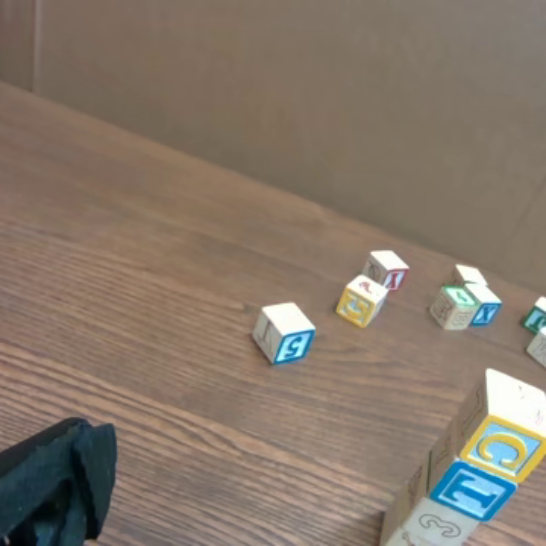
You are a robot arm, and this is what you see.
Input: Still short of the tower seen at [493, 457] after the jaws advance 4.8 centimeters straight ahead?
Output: Yes.
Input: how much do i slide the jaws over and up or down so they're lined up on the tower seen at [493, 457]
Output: 6.5 centimeters right; 8.8 centimeters down.
